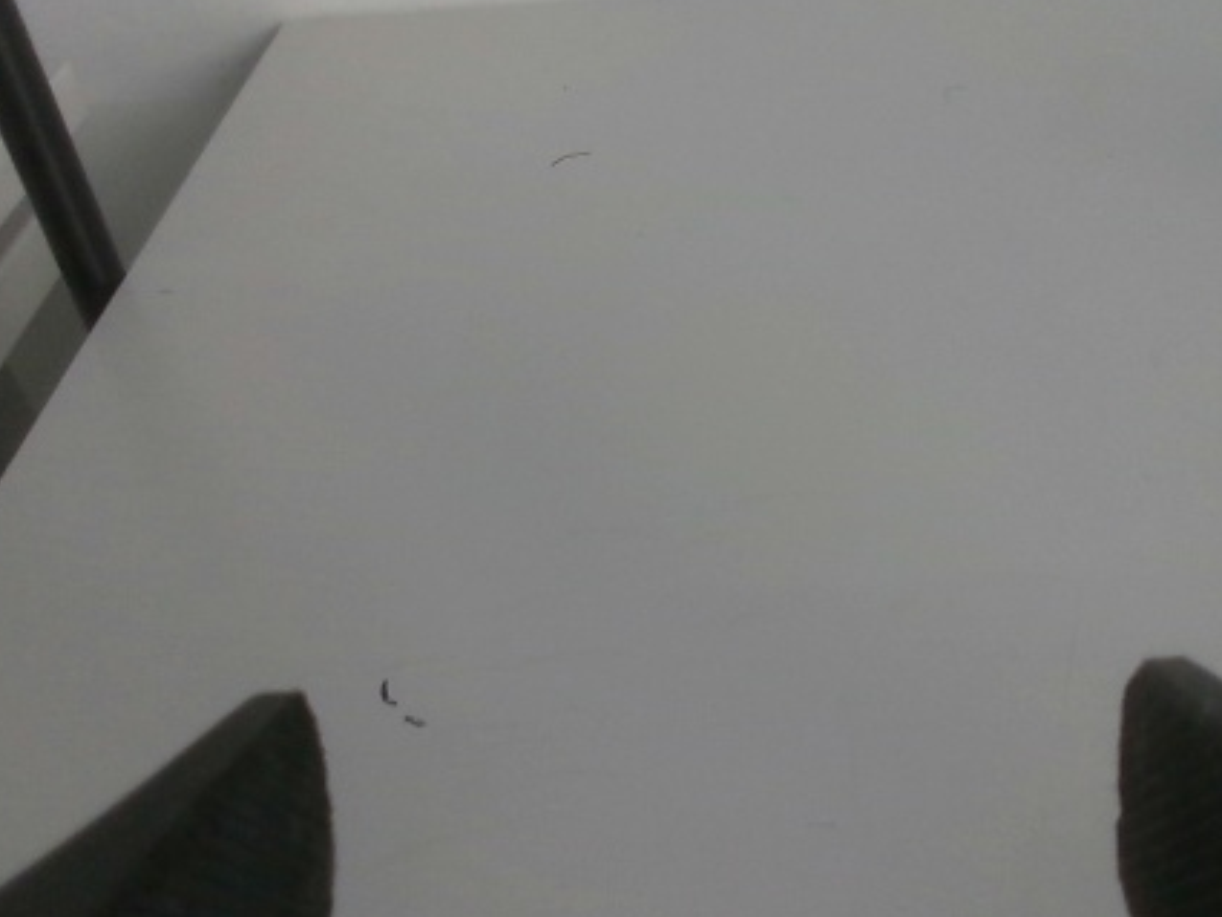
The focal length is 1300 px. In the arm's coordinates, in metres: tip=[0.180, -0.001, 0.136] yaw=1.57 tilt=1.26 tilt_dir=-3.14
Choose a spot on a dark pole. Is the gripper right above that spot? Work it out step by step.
Dark pole: at (21, 107)
Spot straight below the gripper: below the image
Offset right in the image ≈ -0.214 m
Offset up in the image ≈ 0.315 m
Image right, in the arm's axes = (cos(yaw), sin(yaw)) = (cos(1.57), sin(1.57)) = (0.001, 1.000)
Image up, in the arm's axes = (-sin(yaw), cos(yaw)) = (-1.000, 0.001)
Move = offset right × image right + offset up × image up = -0.214 × (0.001, 1.000) + 0.315 × (-1.000, 0.001) = (-0.315, -0.214) m
Goal = tip + move = (0.180, -0.001) + (-0.315, -0.214) = (-0.135, -0.215) m
Length of the move = √((-0.315)² + (-0.214)²) = 0.381 m
Lined up (within 0.02 m)? 0.381 ≥ 0.02, so no
